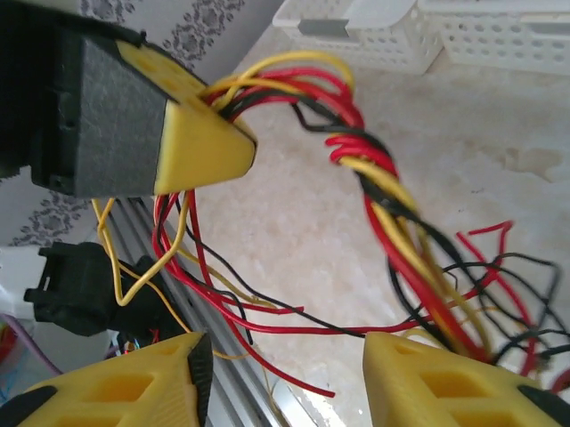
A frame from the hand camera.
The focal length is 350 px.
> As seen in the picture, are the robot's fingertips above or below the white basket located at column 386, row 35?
below
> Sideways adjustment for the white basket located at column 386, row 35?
right: 10.0 cm
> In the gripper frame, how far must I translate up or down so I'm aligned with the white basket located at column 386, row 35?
up: 8.5 cm
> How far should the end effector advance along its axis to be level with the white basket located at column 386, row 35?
31.3 cm
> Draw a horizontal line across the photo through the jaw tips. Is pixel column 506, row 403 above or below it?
below
